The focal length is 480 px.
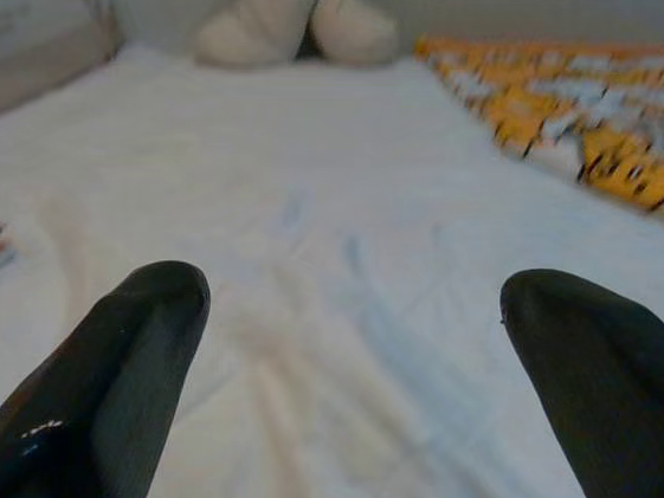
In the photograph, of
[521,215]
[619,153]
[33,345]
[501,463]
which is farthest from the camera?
[619,153]

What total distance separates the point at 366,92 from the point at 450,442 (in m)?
0.767

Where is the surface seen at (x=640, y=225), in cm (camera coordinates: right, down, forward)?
(32.4, -2.5, 51.2)

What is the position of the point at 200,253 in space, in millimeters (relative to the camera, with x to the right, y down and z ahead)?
(-121, 4, 442)

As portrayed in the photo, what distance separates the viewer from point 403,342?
34.9cm

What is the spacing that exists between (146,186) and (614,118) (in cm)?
72.2

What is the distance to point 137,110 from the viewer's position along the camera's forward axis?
2.702 feet

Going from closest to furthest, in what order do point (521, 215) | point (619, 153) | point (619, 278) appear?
point (619, 278)
point (521, 215)
point (619, 153)

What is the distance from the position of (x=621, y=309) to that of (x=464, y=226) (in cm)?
43.8

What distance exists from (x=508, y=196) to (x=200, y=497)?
0.452 metres

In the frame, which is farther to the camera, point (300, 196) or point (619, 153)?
point (619, 153)

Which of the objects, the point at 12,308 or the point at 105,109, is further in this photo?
the point at 105,109

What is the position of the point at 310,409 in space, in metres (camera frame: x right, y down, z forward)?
(-0.013, 0.099, 0.298)

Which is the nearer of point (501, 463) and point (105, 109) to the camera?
point (501, 463)

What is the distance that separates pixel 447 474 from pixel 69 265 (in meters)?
0.350

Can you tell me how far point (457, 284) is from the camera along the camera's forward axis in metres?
0.417

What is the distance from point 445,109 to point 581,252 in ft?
1.497

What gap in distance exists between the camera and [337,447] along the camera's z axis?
0.279m

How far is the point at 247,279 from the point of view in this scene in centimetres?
40.7

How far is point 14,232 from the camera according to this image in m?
0.463

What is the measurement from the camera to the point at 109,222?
486 millimetres

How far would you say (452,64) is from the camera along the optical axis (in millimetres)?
1093

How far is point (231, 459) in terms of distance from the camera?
276 mm
